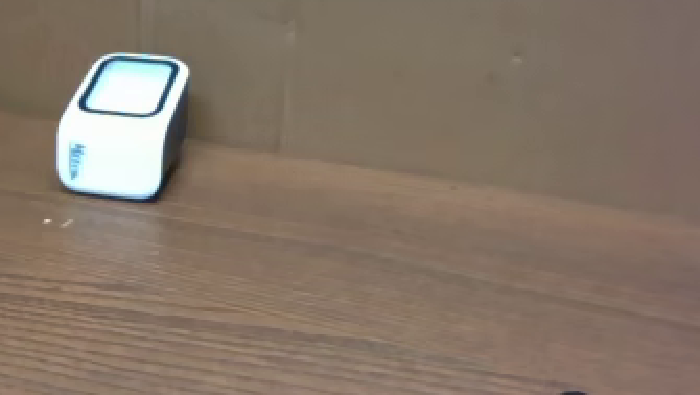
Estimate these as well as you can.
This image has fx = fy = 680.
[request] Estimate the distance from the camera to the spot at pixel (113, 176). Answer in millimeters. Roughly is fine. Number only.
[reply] 525
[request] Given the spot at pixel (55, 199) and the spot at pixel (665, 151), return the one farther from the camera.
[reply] spot at pixel (665, 151)
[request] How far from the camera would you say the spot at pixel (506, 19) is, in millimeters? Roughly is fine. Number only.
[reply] 584
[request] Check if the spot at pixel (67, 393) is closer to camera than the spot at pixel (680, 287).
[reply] Yes
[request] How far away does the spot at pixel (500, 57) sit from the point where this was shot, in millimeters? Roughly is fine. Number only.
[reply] 598
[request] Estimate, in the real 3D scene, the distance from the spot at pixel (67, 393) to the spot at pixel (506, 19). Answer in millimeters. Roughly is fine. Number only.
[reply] 443
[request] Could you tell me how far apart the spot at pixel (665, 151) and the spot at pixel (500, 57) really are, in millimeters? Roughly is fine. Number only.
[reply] 154
